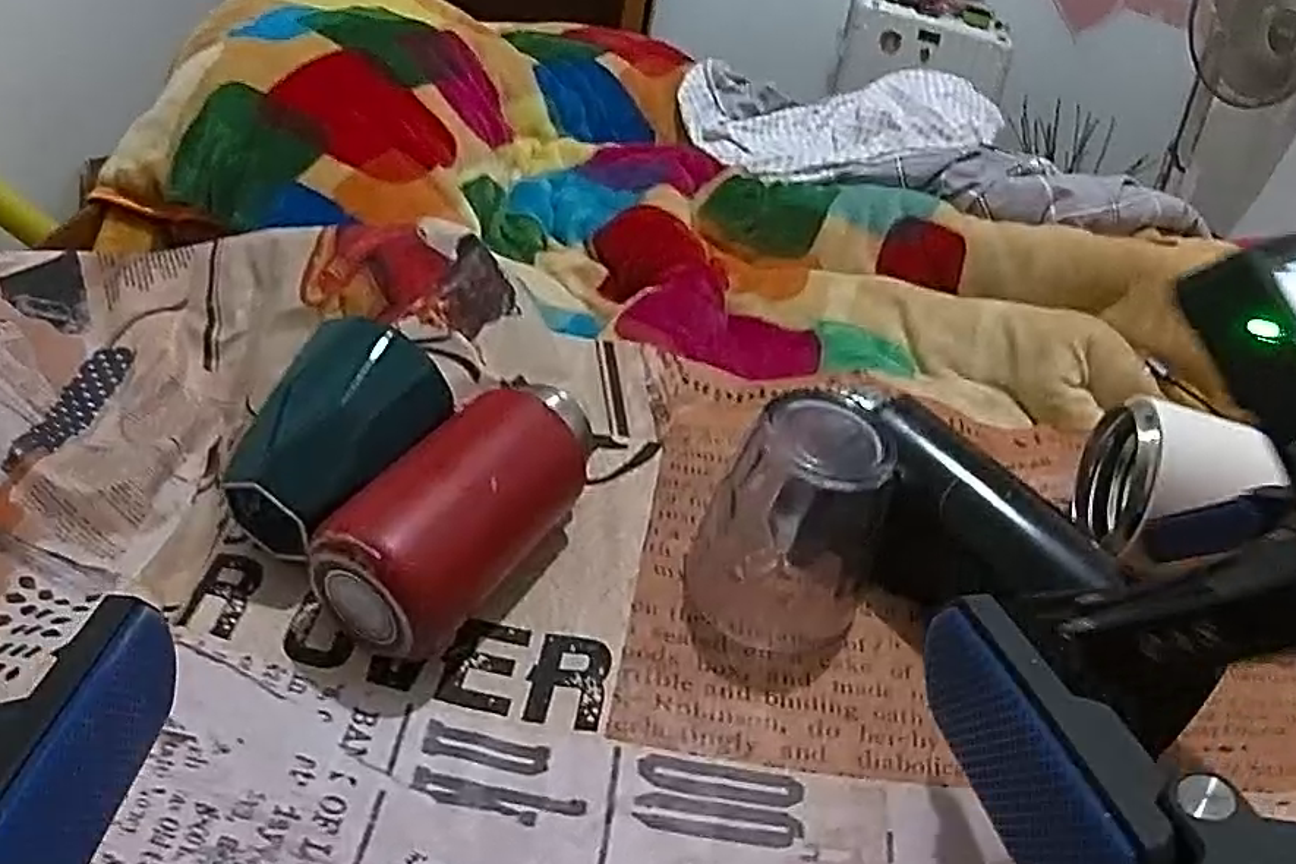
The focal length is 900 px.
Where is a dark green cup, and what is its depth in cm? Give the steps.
Position in the image: (356, 400)
Opposite edges: (233, 514), (414, 342)
Apparent span = √((414 - 233)² + (514 - 342)²) = 250 px
Physical span ≈ 9.9 cm
Distance = focal length × physical span / apparent span = 900 × 9.9 / 250 = 35.6 cm
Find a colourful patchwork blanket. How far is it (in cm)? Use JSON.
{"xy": [347, 103], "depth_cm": 75.9}
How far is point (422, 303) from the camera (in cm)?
57.0
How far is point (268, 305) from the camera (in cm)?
63.4
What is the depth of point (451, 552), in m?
0.30
